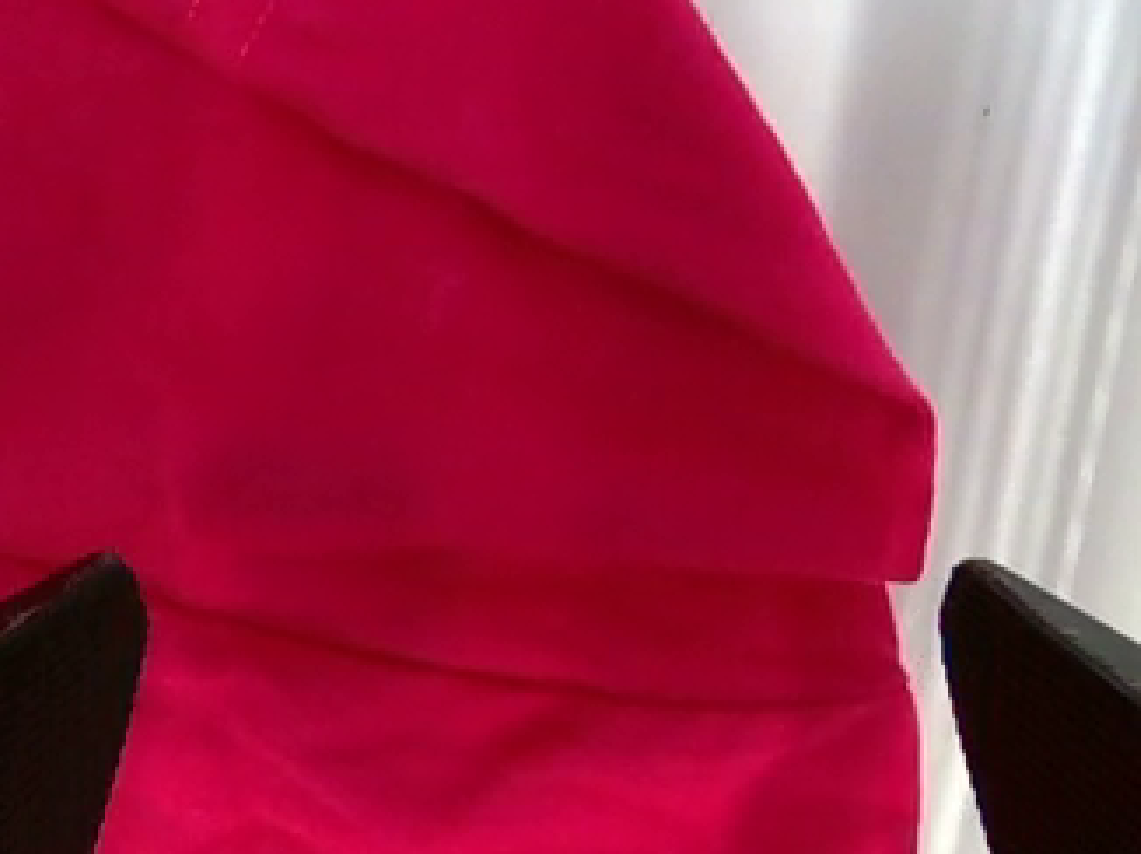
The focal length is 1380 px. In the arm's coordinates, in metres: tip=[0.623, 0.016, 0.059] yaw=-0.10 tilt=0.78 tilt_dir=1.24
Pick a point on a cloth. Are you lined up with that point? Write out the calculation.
Cloth: pixel (75, 64)
Spot straight below the gripper: (486, 524)
Gap right in the picture ~ -0.049 m
Gap up in the picture ~ 0.056 m
Picture right, in the arm's axes = (cos(yaw), sin(yaw)) = (cos(-0.10), sin(-0.10)) = (0.995, -0.100)
Picture up, in the arm's axes = (-sin(yaw), cos(yaw)) = (0.100, 0.995)
Move = gap right * picture right + gap up * picture up = -0.049 * (0.995, -0.100) + 0.056 * (0.100, 0.995) = (-0.043, 0.061) m
Target = tip + move = (0.623, 0.016) + (-0.043, 0.061) = (0.580, 0.077) m
Distance to move = sqrt((-0.043)**2 + 0.061**2) = 0.075 m
Lined up (within 0.02 m)? 0.075 >= 0.02, so no
